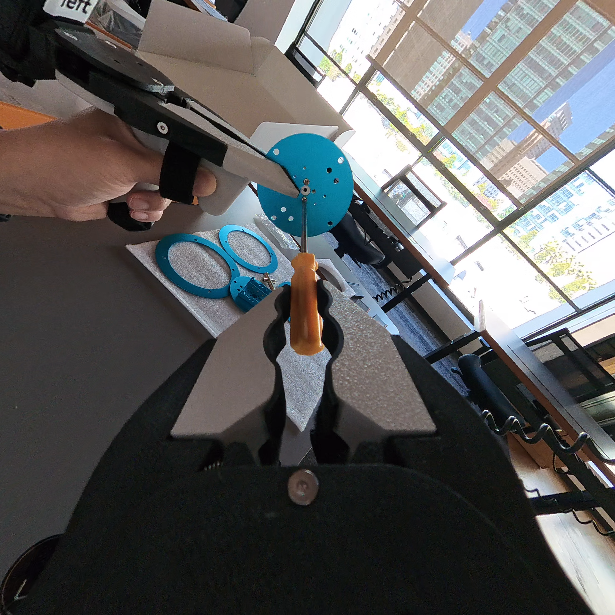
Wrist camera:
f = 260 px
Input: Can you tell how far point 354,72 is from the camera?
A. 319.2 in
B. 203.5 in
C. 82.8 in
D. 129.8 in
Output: D
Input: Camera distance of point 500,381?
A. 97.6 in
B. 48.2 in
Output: B
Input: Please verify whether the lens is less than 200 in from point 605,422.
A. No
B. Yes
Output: B
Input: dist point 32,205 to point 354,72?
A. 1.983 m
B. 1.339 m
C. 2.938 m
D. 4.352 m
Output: D
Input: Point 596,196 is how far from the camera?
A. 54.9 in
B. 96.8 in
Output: B
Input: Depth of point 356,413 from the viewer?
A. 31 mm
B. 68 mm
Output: B
